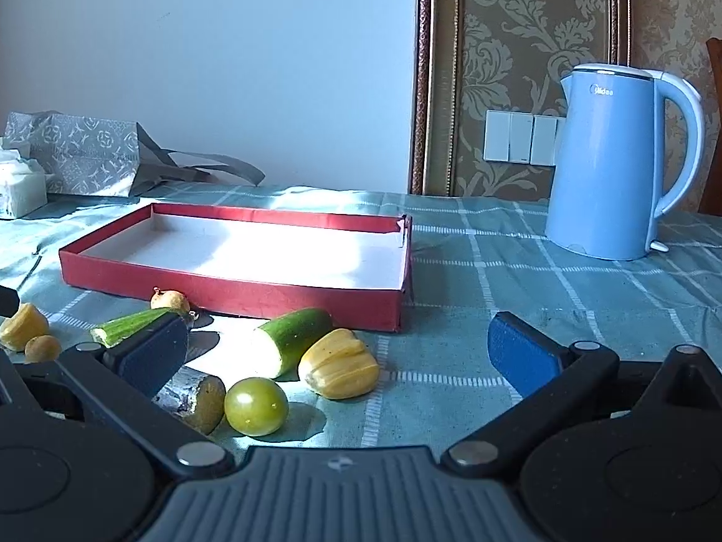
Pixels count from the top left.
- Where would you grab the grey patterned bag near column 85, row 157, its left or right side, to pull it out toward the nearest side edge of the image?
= left
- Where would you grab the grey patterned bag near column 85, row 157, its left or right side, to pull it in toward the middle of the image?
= right
